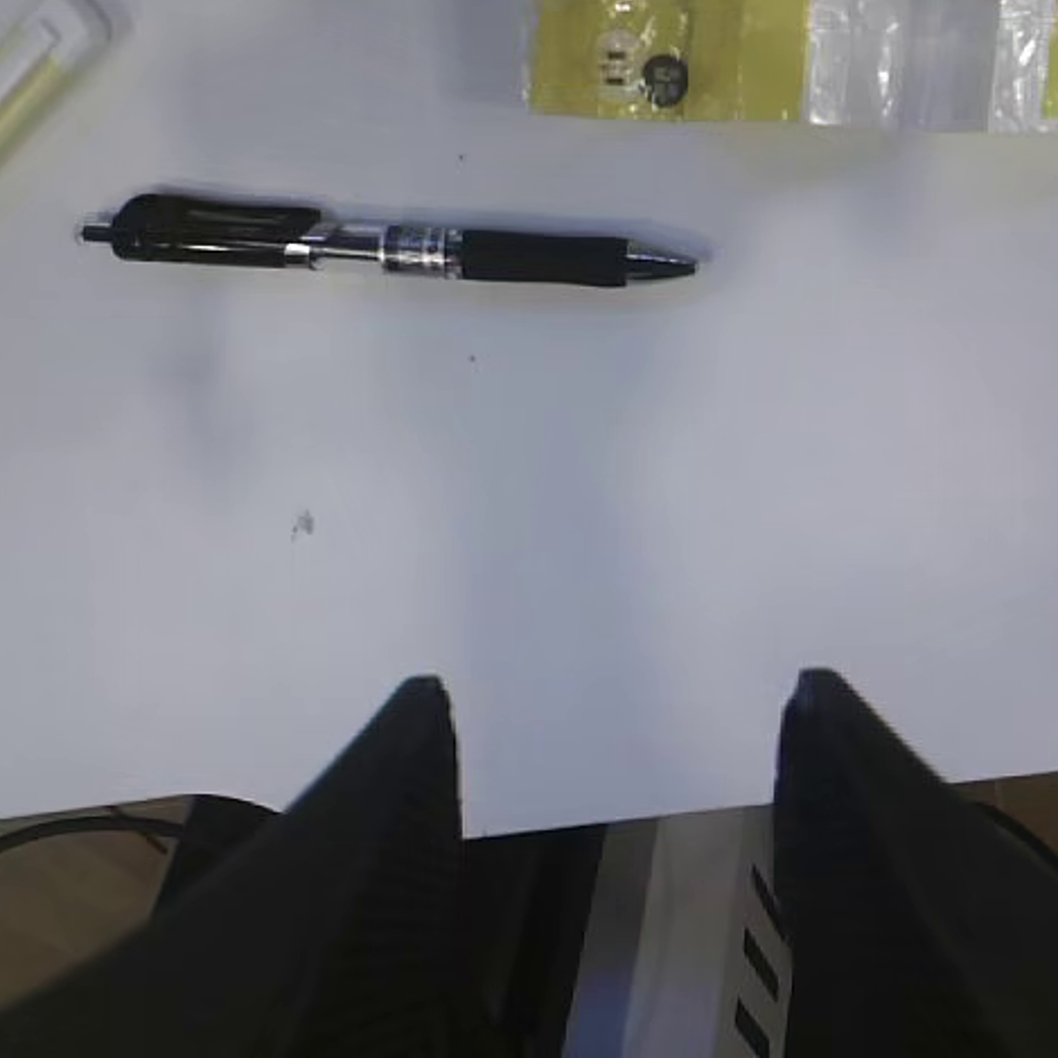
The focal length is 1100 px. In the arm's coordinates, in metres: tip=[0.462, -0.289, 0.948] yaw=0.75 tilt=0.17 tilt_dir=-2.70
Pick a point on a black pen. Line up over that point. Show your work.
Black pen: pixel (393, 247)
Where the gripper would land: (702, 348)
Offset right in the picture ≈ -0.072 m
Offset up in the picture ≈ 0.023 m
Picture right, in the arm's axes = (cos(yaw), sin(yaw)) = (cos(0.75), sin(0.75)) = (0.732, 0.682)
Picture up, in the arm's axes = (-sin(yaw), cos(yaw)) = (-0.682, 0.732)
Move = offset right × picture right + offset up × picture up = -0.072 × (0.732, 0.682) + 0.023 × (-0.682, 0.732) = (-0.068, -0.032) m
Goal = tip + move = (0.462, -0.289) + (-0.068, -0.032) = (0.394, -0.321) m
Length of the move = √((-0.068)² + (-0.032)²) = 0.075 m
Lined up already (within 0.02 m)? 0.075 ≥ 0.02, so no
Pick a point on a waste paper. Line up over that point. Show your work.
Waste paper: pixel (831, 43)
Where the gripper would land: (702, 348)
Offset right in the picture ≈ 0.024 m
Offset up in the picture ≈ 0.067 m
Picture right, in the arm's axes = (cos(yaw), sin(yaw)) = (cos(0.75), sin(0.75)) = (0.732, 0.682)
Picture up, in the arm's axes = (-sin(yaw), cos(yaw)) = (-0.682, 0.732)
Move = offset right × picture right + offset up × picture up = 0.024 × (0.732, 0.682) + 0.067 × (-0.682, 0.732) = (-0.028, 0.065) m
Goal = tip + move = (0.462, -0.289) + (-0.028, 0.065) = (0.434, -0.224) m
Length of the move = √((-0.028)² + 0.065²) = 0.071 m
Lined up already (within 0.02 m)? 0.071 ≥ 0.02, so no
